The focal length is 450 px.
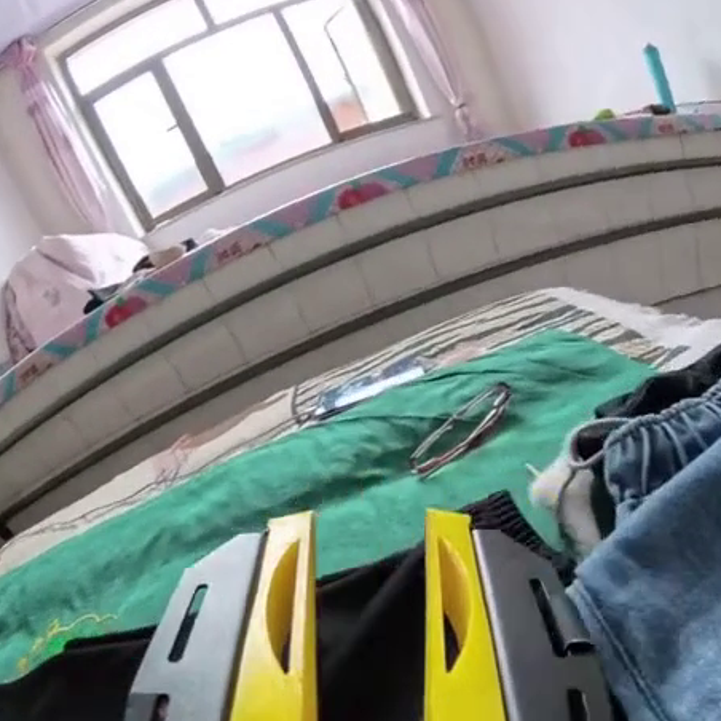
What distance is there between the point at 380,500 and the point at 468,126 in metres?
3.457

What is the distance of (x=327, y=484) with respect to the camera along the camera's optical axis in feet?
1.665

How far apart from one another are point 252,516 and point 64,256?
96.71 inches

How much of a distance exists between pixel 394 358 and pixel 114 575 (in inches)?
22.30

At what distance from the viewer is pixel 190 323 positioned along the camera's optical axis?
4.562 ft

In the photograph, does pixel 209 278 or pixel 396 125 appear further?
pixel 396 125

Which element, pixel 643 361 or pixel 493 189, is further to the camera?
pixel 493 189

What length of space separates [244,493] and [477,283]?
3.842ft

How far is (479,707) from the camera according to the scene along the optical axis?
5.4 cm

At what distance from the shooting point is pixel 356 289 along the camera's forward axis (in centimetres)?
144.6

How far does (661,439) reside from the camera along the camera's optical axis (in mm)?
232

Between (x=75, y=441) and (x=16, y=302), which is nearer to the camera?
(x=75, y=441)

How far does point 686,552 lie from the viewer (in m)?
0.181

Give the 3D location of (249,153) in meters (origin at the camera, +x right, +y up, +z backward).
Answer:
(-0.827, 1.632, -3.391)

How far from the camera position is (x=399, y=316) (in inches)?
58.64

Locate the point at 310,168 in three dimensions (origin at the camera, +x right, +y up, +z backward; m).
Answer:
(-0.365, 1.442, -3.320)

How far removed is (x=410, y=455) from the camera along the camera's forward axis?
51.2cm

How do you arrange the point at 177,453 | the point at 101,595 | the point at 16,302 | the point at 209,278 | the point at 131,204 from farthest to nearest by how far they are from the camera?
the point at 131,204 → the point at 16,302 → the point at 209,278 → the point at 177,453 → the point at 101,595

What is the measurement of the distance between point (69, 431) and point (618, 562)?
1.687 meters

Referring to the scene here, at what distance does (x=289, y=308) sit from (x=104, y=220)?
95.82 inches

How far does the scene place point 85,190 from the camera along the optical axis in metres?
2.939

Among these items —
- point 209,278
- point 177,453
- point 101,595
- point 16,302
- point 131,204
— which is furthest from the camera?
point 131,204

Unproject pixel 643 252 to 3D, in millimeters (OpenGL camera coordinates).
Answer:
(1043, 483, -1548)
